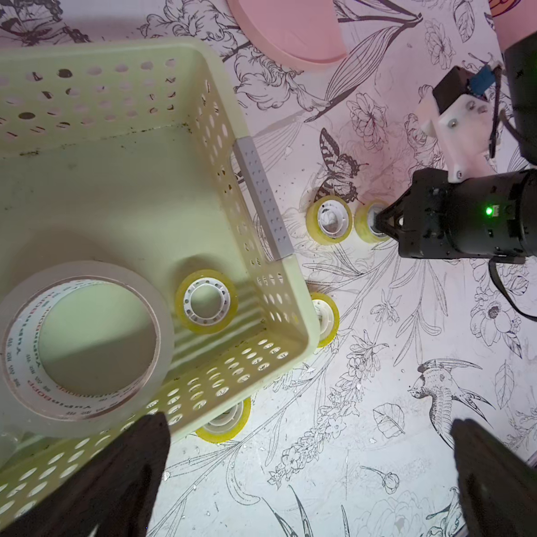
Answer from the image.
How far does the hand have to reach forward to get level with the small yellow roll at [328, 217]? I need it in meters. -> about 0.243 meters
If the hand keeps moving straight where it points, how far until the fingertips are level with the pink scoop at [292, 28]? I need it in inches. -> about 12.7 inches
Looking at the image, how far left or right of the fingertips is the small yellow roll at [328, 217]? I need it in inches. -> 0.7 inches to the right
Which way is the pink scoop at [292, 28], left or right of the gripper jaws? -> left
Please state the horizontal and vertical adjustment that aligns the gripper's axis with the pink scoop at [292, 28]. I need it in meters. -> 0.018 meters to the left and 0.151 meters up
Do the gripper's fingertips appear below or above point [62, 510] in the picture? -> above
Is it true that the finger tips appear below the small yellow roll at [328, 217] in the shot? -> yes
